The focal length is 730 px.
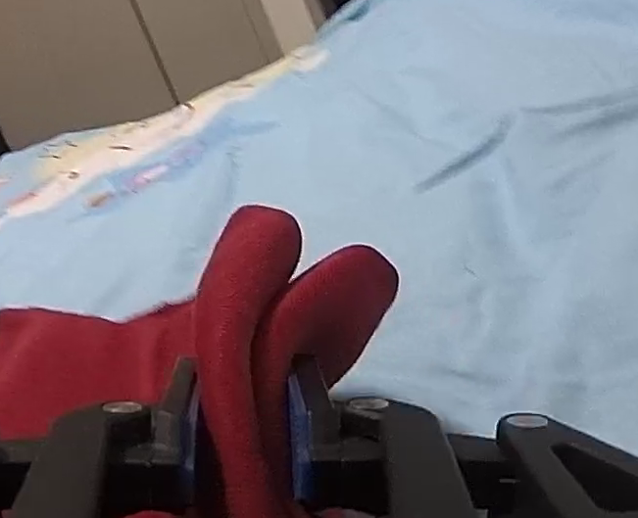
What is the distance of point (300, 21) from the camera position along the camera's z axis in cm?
278.9

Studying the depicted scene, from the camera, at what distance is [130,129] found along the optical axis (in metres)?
1.568

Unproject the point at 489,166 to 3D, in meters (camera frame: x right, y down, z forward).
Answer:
(0.097, -0.051, 0.407)

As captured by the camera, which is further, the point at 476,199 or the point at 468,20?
the point at 468,20

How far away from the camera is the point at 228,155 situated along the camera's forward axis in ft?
2.463

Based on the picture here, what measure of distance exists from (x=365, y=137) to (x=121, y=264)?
0.704 feet

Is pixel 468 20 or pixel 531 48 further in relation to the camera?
pixel 468 20

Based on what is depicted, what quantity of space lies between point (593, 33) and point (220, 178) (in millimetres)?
358

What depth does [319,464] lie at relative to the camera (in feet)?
0.314

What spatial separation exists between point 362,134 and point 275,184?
8.1cm

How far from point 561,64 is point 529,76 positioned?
0.026m

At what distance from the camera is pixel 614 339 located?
8.66 inches

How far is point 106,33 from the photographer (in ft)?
9.202

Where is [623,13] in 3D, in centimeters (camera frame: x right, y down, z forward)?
(25.2, -19.3, 53.4)

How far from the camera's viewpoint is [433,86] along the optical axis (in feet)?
2.040

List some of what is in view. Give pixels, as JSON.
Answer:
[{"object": "garment", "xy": [58, 361]}]

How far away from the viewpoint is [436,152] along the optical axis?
0.472 meters

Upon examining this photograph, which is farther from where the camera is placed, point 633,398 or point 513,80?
point 513,80
